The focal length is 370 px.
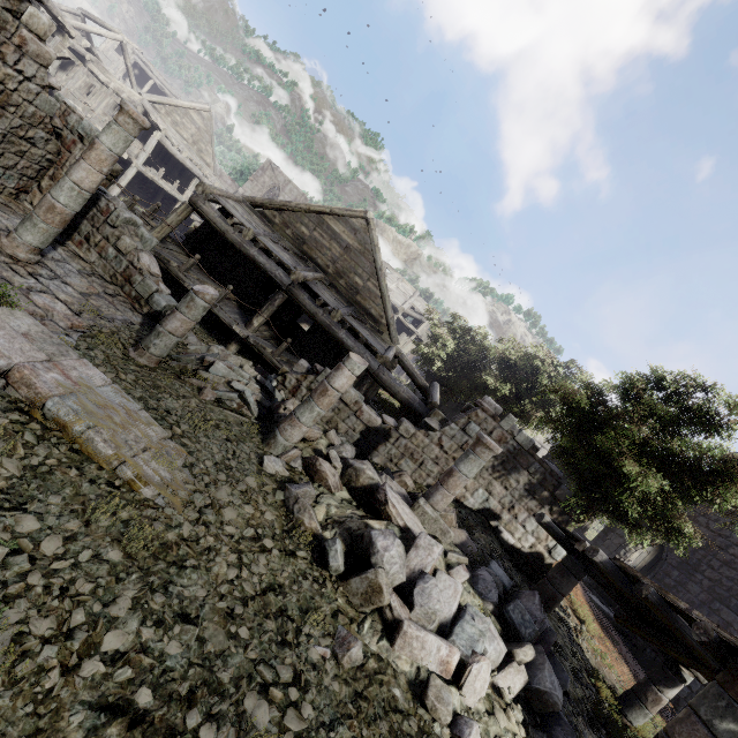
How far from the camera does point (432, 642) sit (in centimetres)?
526

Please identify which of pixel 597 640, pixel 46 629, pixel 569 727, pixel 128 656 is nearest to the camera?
pixel 46 629

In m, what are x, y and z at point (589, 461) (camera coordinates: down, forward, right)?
(2.55, 10.15, 6.07)

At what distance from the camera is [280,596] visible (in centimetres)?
490

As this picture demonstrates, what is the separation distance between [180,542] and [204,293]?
5.07 m

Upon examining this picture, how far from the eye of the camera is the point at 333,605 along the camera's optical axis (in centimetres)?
532

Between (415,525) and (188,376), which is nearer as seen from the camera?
(415,525)

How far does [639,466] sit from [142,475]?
403 inches

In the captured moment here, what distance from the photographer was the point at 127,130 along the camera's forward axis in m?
7.64

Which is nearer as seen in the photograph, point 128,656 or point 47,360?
point 128,656

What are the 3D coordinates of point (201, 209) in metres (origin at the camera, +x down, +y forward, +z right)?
(-5.46, 12.62, -5.74)

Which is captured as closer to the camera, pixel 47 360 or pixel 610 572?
pixel 47 360

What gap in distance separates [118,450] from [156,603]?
2.16 meters

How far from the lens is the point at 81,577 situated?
365cm

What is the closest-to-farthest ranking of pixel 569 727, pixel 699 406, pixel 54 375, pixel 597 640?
pixel 54 375 < pixel 569 727 < pixel 699 406 < pixel 597 640

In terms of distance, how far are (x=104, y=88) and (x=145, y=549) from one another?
3049 cm

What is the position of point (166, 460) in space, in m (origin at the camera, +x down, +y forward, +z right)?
(1.40, 5.63, -3.09)

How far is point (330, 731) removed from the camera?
12.8 feet

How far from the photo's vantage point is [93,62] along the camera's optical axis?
23188 mm

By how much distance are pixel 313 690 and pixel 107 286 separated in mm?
10501

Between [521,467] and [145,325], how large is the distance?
1131cm

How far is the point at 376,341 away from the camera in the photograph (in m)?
13.9

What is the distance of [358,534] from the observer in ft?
21.0
